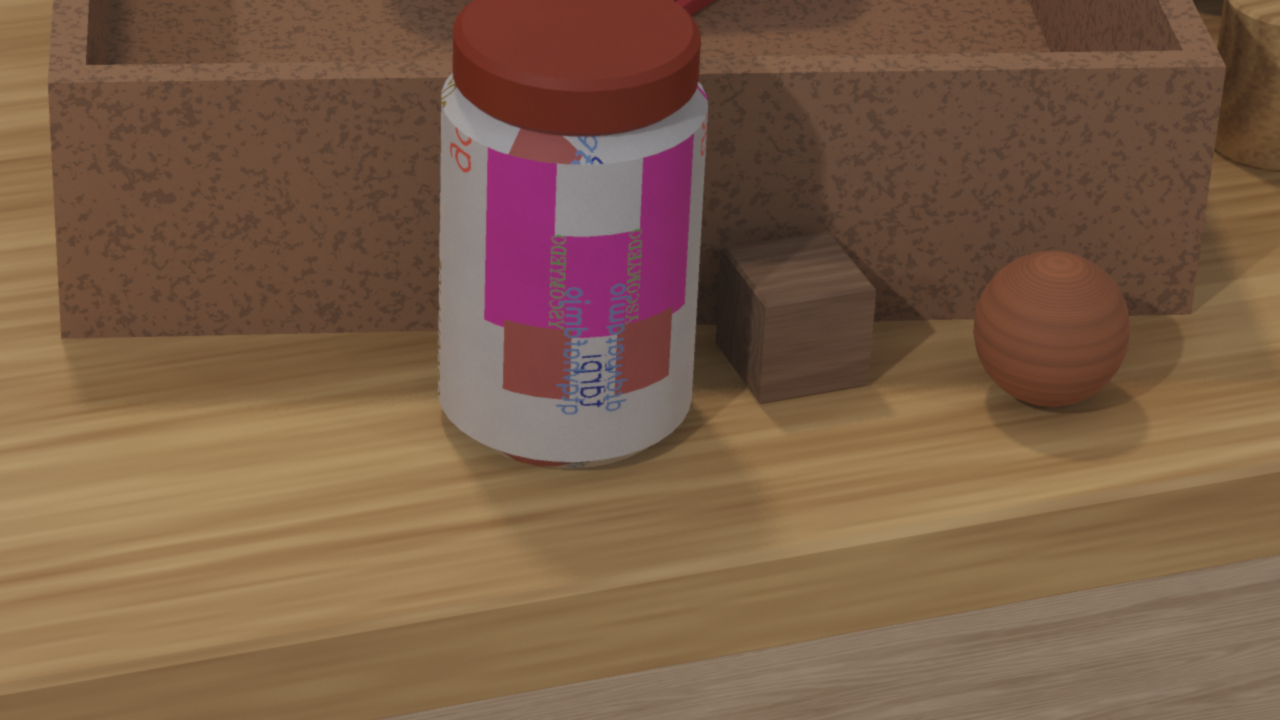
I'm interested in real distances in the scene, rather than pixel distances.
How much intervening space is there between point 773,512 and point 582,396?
0.180 ft

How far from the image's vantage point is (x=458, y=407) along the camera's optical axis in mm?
907

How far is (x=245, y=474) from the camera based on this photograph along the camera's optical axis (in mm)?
900

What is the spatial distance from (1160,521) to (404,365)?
197 mm

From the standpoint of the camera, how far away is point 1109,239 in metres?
0.967

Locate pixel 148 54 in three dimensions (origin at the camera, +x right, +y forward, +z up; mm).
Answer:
(-145, 1078, 90)

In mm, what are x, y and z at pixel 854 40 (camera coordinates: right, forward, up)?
(65, 1104, 96)

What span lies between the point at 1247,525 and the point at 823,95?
0.154 metres

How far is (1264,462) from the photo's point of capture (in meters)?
0.923

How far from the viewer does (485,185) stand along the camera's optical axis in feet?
2.844

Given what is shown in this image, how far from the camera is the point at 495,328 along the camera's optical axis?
0.885m

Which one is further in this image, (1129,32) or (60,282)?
(1129,32)

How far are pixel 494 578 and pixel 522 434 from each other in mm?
45

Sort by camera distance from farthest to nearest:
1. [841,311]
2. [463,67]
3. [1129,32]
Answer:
[1129,32]
[841,311]
[463,67]

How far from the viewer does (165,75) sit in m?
0.915

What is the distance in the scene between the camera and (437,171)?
3.067 feet

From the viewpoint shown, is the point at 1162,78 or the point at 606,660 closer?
the point at 606,660
